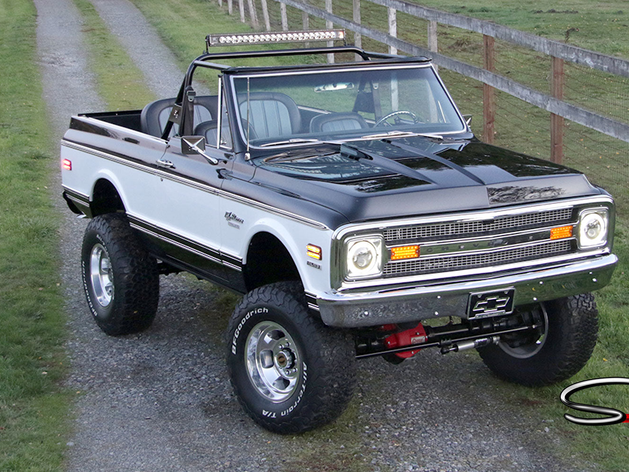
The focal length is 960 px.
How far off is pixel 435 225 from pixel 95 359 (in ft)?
9.08

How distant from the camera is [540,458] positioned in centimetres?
485

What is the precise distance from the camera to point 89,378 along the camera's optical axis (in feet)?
20.0

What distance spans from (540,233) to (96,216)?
11.6ft

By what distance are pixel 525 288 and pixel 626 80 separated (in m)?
11.2

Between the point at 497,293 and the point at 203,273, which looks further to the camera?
the point at 203,273

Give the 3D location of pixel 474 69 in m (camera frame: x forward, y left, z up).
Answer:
(10.38, -1.74, 1.81)

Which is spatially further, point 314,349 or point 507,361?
point 507,361

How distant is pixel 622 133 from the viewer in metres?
7.83

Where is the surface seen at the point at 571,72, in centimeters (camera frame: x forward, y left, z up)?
(1607, -432, 276)

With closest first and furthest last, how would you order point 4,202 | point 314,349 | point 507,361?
point 314,349 → point 507,361 → point 4,202

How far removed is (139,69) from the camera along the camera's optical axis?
18.4 m

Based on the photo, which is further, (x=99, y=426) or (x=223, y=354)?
(x=223, y=354)

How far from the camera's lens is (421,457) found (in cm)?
491

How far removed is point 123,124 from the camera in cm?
794

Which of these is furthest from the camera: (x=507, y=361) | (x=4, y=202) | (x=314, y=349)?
(x=4, y=202)

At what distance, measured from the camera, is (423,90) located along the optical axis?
640 cm

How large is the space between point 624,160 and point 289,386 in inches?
291

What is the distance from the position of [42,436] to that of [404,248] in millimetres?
2199

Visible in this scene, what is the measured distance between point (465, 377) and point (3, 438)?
8.94 feet

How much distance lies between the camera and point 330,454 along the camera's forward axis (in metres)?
4.97

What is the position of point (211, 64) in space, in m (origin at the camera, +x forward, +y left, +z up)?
(6.35, 0.68, 1.12)

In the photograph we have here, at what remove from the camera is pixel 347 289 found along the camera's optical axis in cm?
469
